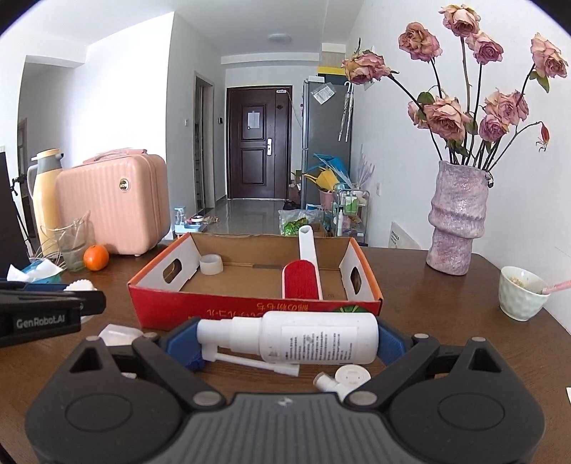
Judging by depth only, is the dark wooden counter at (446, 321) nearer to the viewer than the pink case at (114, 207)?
Yes.
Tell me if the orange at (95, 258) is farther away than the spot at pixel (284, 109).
No.
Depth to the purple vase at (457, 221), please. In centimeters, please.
46.5
